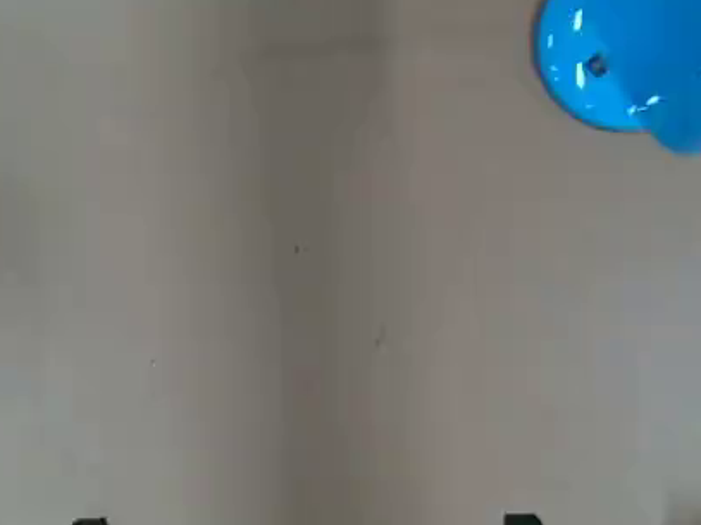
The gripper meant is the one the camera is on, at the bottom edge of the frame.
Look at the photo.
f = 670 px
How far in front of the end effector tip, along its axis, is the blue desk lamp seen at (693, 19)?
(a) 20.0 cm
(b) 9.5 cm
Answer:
(b) 9.5 cm
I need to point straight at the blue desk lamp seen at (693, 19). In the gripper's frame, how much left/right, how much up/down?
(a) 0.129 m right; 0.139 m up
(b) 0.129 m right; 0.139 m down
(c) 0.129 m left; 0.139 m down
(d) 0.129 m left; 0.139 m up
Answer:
(a) 0.129 m right; 0.139 m up
